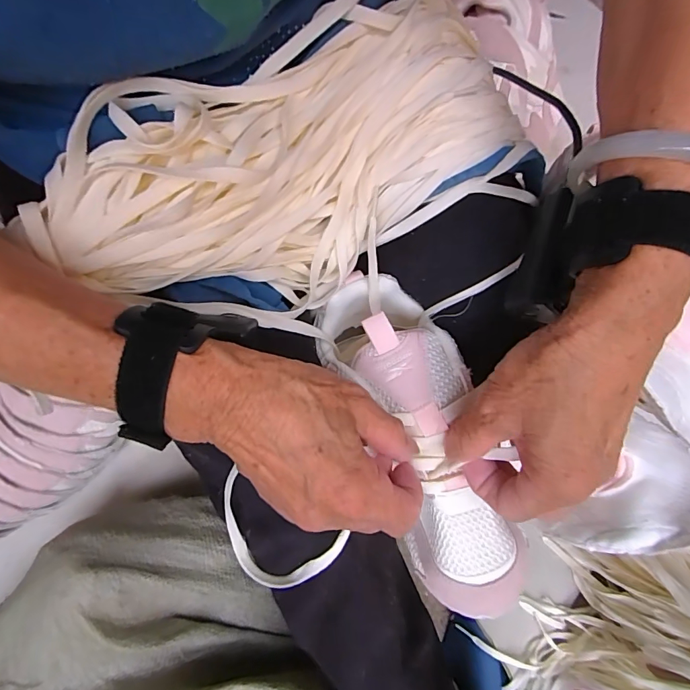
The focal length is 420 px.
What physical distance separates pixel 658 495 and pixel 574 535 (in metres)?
0.073

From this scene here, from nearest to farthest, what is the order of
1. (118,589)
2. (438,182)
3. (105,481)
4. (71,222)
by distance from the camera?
(71,222) → (438,182) → (118,589) → (105,481)

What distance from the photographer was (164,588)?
402mm

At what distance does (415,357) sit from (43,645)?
0.415 meters

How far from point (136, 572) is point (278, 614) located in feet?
0.518

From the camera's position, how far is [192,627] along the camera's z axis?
1.332 feet

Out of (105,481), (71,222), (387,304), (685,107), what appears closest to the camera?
(685,107)

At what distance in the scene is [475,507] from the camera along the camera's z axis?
9.94 inches

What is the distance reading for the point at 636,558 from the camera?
1.465ft

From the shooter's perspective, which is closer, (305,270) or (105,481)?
(305,270)

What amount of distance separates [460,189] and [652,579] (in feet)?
1.453

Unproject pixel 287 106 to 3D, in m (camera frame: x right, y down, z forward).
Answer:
(-0.034, -0.141, 0.251)

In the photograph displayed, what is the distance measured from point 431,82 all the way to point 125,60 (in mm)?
173

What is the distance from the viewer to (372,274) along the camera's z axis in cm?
29.7

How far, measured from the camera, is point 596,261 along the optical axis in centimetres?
17.6

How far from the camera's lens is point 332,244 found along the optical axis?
288mm

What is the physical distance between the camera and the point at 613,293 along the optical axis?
163 millimetres

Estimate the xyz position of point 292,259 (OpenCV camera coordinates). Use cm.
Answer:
(-3.4, -5.6, 27.9)

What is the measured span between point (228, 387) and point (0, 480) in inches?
17.44

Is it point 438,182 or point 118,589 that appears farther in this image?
point 118,589

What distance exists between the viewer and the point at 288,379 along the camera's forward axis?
0.193 metres

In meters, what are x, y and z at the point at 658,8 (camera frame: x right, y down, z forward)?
(0.121, -0.130, 0.164)

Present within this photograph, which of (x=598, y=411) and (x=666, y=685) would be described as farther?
(x=666, y=685)
